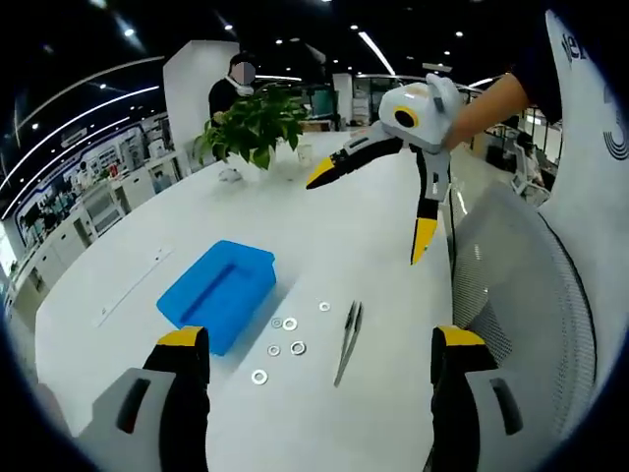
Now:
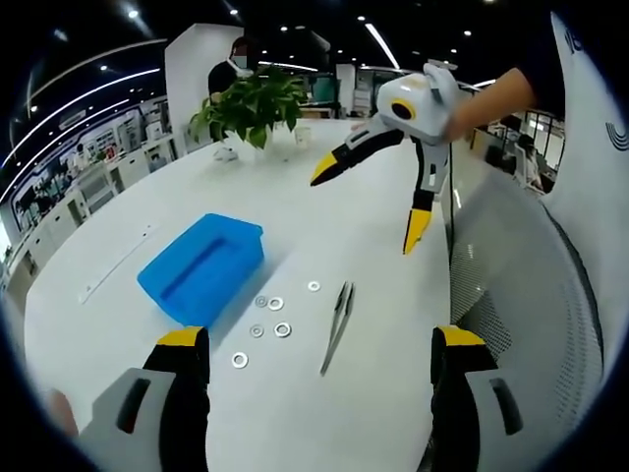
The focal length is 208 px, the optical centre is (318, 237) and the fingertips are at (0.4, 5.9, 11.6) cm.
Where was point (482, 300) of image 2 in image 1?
[483, 311]
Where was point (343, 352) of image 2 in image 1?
[354, 365]
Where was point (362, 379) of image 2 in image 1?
[372, 388]
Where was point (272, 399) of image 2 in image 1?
[291, 410]
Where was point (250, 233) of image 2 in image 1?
[262, 259]
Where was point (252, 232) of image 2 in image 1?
[264, 258]
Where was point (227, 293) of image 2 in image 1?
[244, 317]
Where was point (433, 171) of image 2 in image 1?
[436, 180]
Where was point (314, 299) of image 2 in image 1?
[325, 318]
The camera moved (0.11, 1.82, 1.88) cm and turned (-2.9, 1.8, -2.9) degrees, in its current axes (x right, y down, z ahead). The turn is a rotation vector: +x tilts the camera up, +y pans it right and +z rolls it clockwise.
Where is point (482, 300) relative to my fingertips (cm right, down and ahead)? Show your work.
Match in image 1: (483, 311)
Lens distortion: too large to triangulate
Estimated depth ~ 21.6 cm
Right of the camera ~ 23.0 cm
Down from the camera ~ 8.8 cm
Offset = (right, down, depth) - fingertips = (23.0, 8.8, 21.6) - (0.4, 5.9, 11.6) = (22.6, 2.9, 10.0) cm
If I closed now, would that point be between the fingertips? no
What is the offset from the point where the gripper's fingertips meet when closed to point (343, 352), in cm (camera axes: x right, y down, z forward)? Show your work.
Match in image 1: (354, 365)
Lens distortion: too large to triangulate
Estimated depth ~ 19.2 cm
Right of the camera ~ 2.6 cm
Down from the camera ~ 12.0 cm
Offset = (right, down, depth) - fingertips = (2.6, 12.0, 19.2) - (0.4, 5.9, 11.6) = (2.2, 6.1, 7.6) cm
If I closed now, would that point be between the fingertips? no
